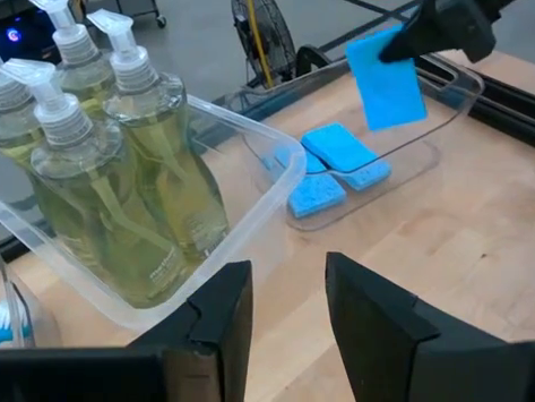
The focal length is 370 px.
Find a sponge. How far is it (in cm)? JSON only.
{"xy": [387, 80], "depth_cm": 38.4}
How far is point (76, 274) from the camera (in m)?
0.233
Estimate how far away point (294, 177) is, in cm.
27.3
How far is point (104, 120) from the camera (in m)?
0.247
